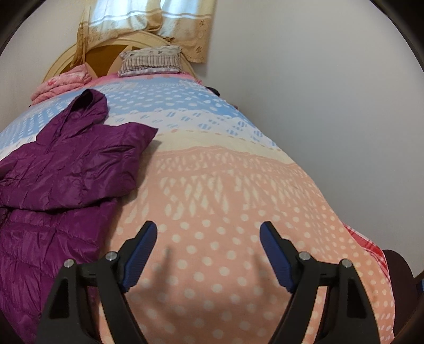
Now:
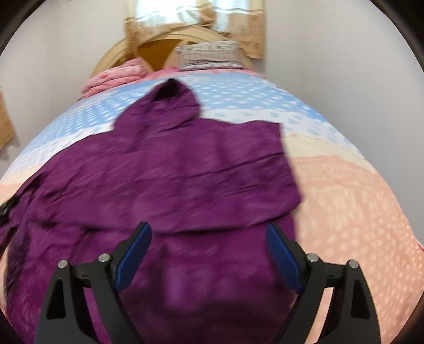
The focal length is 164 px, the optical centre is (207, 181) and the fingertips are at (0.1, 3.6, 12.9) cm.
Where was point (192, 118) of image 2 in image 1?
[90, 126]
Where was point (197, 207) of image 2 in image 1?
[59, 193]
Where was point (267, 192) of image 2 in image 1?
[102, 181]
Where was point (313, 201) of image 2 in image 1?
[157, 190]
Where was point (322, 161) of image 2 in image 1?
[193, 153]
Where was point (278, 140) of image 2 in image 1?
[135, 137]
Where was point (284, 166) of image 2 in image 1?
[124, 159]
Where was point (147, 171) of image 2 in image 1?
[45, 170]
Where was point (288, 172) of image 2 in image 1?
[125, 163]
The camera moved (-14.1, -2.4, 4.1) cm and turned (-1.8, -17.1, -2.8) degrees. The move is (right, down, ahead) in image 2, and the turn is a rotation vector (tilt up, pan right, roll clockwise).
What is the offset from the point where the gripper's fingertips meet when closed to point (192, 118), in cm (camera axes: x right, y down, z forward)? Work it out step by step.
Match in image 1: (90, 126)
Lens distortion: too large to triangulate
Depth ~ 32.6 cm
Right of the camera ~ -3.1 cm
Down from the camera ~ -13.2 cm
From the fingertips = (right, down, depth) - fingertips = (-3.1, -13.2, 32.6) - (0.1, 3.6, 12.9) = (-3.2, -16.8, 19.7) cm
Between the fingers? no
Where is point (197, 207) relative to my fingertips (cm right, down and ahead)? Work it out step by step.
Match in image 1: (59, 193)
Lens distortion: too large to triangulate
Depth ~ 16.8 cm
Right of the camera = (x - centre x) * depth / focal length = (197 - 207) * 16.8 / 164 = -1.0 cm
Down from the camera = (y - centre y) * depth / focal length = (207 - 181) * 16.8 / 164 = 2.7 cm
From the fingertips = (right, down, depth) - fingertips = (-1.0, 2.7, 16.8) - (0.1, 3.6, 12.9) = (-1.1, -0.9, 3.9) cm
Between the fingers? no
